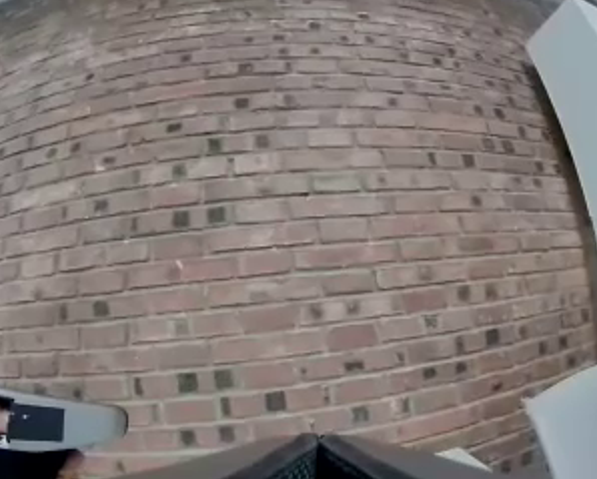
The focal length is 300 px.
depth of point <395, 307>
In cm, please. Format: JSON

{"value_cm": 63.9}

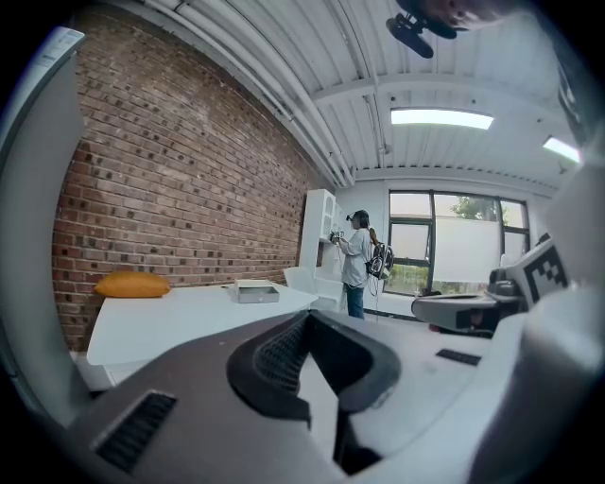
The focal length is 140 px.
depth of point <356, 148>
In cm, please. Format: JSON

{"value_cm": 218.4}

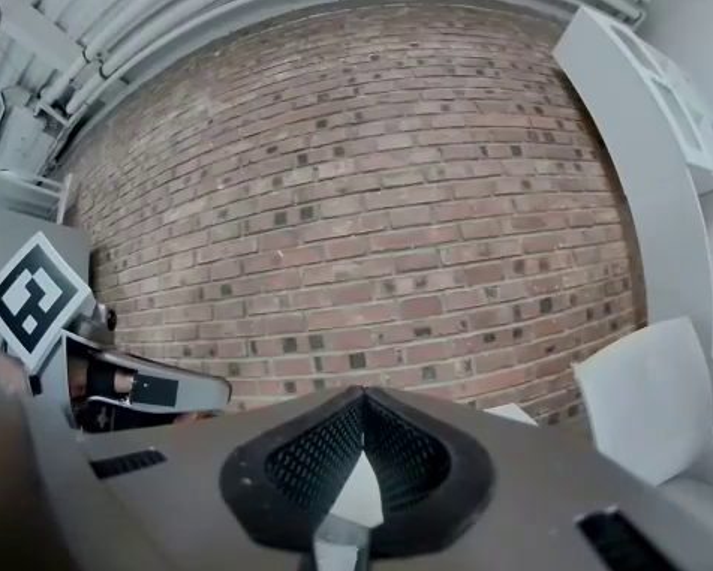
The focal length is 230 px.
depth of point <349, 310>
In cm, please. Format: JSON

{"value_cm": 58.1}

